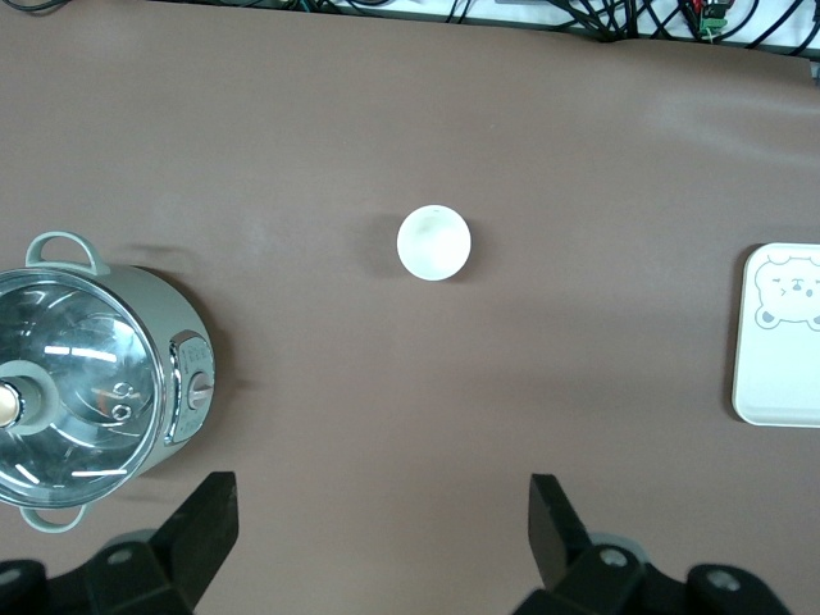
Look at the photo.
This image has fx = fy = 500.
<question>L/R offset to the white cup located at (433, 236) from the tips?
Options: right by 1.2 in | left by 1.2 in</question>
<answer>right by 1.2 in</answer>
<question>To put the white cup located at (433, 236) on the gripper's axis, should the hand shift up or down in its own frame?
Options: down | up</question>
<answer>up</answer>
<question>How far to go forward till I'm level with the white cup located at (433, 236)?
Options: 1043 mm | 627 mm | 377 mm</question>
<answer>377 mm</answer>
